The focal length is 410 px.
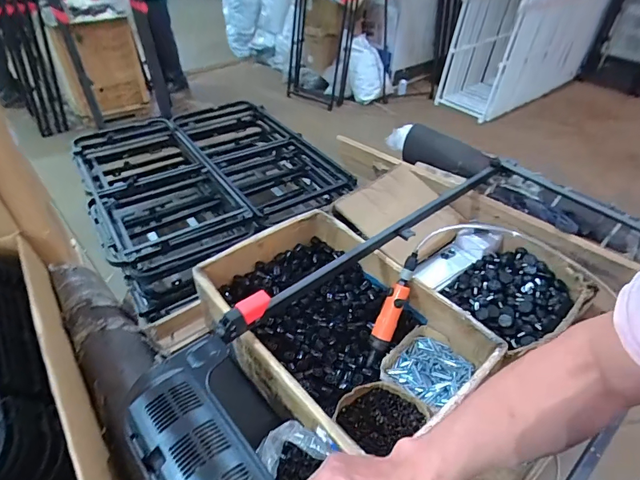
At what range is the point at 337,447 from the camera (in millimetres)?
575

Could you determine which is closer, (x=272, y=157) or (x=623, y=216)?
(x=623, y=216)

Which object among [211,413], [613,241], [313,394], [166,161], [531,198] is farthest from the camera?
[166,161]

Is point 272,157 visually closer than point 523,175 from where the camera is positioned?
No

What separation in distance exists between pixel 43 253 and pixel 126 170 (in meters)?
1.59

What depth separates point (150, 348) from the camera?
0.69 meters

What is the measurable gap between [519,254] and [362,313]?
415mm

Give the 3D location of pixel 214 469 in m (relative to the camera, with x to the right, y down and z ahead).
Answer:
(-0.125, 0.274, 0.486)

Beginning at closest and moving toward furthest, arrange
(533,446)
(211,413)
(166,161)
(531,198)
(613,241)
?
(533,446) → (211,413) → (613,241) → (531,198) → (166,161)

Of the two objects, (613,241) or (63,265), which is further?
(613,241)

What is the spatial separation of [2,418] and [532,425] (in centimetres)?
58.0

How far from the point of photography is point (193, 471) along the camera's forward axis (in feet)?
1.59

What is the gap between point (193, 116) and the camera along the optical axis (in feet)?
8.86

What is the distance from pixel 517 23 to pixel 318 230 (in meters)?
1.32

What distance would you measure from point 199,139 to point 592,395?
266.5 centimetres

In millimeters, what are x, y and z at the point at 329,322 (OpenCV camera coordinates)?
(20, 179, 881)

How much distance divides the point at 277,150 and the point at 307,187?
0.28 metres

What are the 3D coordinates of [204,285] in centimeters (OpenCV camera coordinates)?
(-22.6, 9.0, 79.9)

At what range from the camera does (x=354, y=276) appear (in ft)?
3.09

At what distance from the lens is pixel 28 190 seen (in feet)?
2.69

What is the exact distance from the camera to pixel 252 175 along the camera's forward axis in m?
2.64

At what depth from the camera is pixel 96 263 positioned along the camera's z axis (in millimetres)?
2160

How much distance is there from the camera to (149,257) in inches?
59.78
